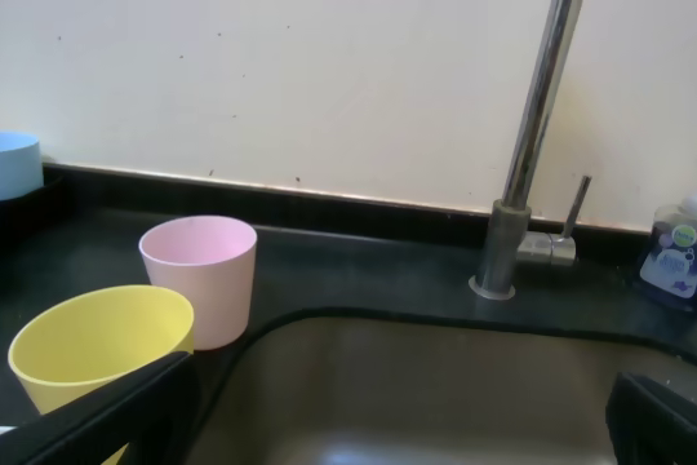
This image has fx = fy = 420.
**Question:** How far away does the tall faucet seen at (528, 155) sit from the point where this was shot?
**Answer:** 34.3 centimetres

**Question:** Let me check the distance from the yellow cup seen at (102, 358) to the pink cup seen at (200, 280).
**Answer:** 6.5 centimetres

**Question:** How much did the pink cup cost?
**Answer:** The photo can't tell me its price.

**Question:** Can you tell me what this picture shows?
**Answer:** It shows a kitchen sink with a metal faucet, a dark counter holding colorful cups and a bottle, and black gripper fingers at the bottom edges.

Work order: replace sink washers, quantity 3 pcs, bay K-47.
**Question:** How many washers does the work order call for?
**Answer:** 3 pcs

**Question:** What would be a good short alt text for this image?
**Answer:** Pastel cups beside a sink with a metal faucet.

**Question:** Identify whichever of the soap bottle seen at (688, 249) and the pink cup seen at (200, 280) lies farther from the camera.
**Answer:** the soap bottle

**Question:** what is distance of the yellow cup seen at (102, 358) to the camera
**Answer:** 23.5 centimetres

